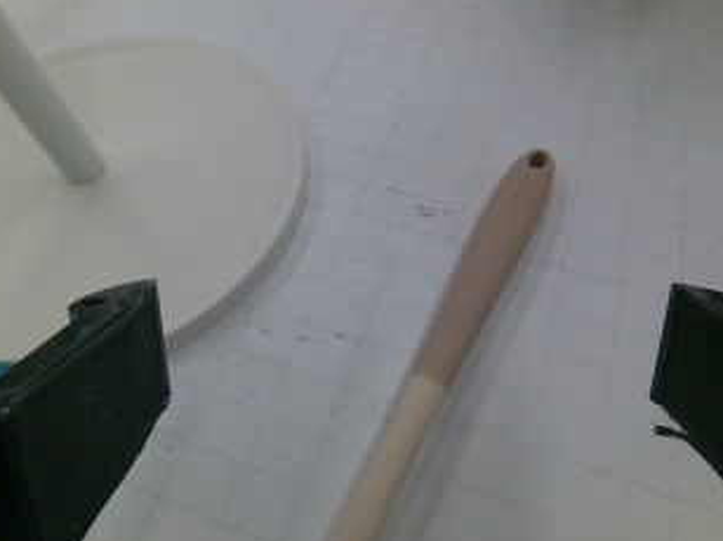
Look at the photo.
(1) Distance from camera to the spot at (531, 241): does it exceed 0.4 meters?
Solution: no
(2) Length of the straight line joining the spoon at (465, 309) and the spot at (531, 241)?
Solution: ~0.056 meters
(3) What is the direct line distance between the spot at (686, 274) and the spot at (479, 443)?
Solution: ~0.119 meters
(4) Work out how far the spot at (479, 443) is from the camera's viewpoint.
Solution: ~0.184 meters
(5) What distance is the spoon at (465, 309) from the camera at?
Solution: ~0.197 meters
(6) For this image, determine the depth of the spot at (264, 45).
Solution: ~0.310 meters
